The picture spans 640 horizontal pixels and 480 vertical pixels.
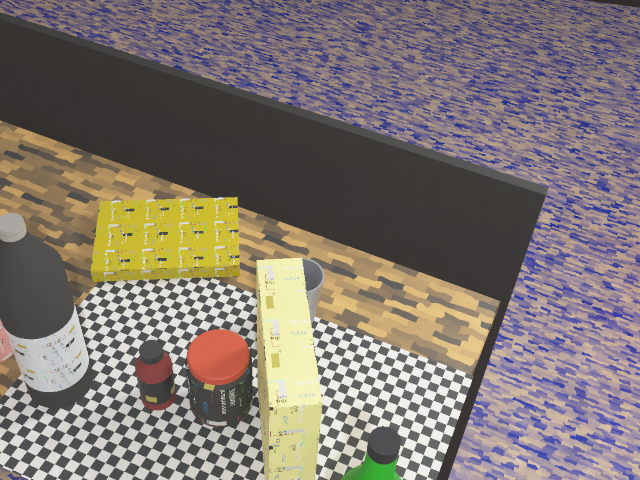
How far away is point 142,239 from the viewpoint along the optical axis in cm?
127.6

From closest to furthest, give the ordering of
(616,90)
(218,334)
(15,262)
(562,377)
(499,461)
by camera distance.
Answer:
(15,262)
(218,334)
(499,461)
(562,377)
(616,90)

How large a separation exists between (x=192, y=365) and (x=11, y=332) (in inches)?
8.70

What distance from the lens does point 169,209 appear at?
1.326 m

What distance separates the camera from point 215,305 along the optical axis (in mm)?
1223

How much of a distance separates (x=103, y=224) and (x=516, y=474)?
1.334 m

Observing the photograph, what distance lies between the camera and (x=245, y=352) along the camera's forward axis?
3.367 ft

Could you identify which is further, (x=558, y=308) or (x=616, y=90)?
(x=616, y=90)

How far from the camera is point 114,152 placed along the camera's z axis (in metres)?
1.630

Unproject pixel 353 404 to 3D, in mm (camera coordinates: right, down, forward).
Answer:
(46, 227, 1114)

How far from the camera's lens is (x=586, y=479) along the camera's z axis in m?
2.094

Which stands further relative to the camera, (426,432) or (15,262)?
(426,432)

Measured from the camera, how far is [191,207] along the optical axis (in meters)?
1.332

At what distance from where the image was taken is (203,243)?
1.277 meters

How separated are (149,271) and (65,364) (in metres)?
0.243

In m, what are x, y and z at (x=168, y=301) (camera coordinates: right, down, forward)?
(-0.230, 0.093, 1.224)

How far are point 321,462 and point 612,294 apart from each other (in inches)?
69.09
